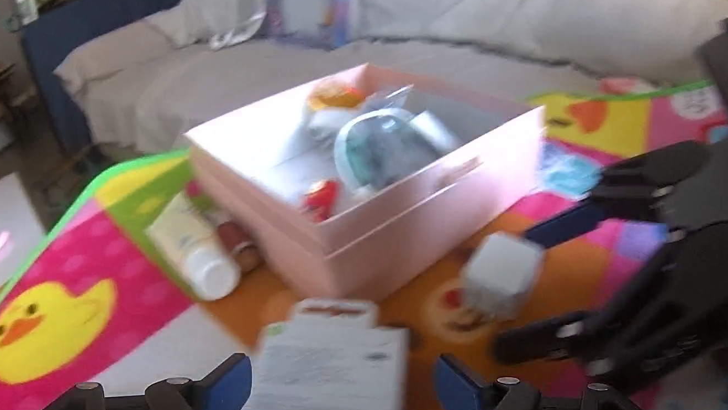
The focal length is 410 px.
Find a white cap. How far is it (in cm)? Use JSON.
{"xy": [215, 276], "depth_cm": 24.3}
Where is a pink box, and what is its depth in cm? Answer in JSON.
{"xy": [254, 159], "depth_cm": 35.4}
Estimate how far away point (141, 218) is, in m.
0.348
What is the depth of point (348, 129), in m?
0.295
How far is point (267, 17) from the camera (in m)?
1.295
